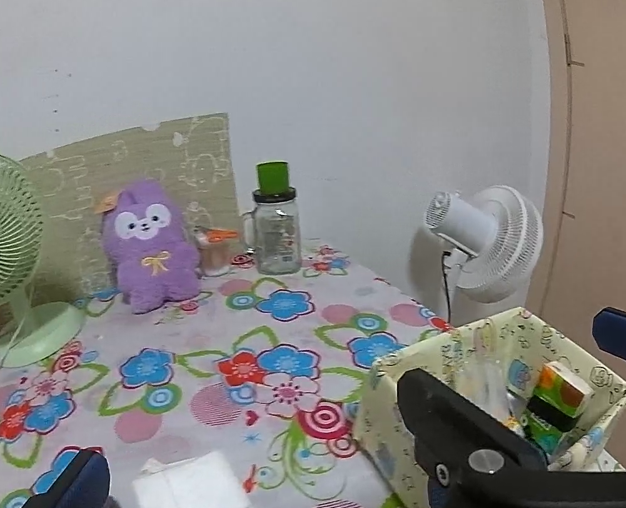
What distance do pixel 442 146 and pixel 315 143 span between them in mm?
367

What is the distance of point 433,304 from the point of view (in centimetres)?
111.3

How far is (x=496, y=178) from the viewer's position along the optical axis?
3.520ft

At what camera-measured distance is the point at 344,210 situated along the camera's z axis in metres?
0.861

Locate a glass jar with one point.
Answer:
(278,232)

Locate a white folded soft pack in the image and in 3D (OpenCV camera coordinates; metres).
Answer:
(194,495), at (-0.089, 0.182, 0.241)

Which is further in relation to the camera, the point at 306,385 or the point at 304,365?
the point at 304,365

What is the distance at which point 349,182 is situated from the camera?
846 mm

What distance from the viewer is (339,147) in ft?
2.650

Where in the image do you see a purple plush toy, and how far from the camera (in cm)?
[150, 251], 56.0 cm

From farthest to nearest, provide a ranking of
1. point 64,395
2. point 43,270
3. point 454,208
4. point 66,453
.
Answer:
point 454,208 → point 43,270 → point 64,395 → point 66,453

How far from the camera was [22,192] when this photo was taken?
374mm

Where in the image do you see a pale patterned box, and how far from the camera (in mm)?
(388, 457), 264 mm

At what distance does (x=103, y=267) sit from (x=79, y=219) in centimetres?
10.5

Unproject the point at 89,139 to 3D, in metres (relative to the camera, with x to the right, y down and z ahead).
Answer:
(-0.370, -0.220, 0.569)

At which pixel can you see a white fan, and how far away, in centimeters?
[488, 245], 82.9 centimeters

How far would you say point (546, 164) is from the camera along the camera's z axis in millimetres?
1134

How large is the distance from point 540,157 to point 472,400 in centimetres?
117.4

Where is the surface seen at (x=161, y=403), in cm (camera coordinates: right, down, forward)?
(-16.4, 15.9, 37.2)

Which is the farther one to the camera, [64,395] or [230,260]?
[230,260]

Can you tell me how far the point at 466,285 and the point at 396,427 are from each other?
68.4cm

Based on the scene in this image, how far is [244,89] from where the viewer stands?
26.61 inches
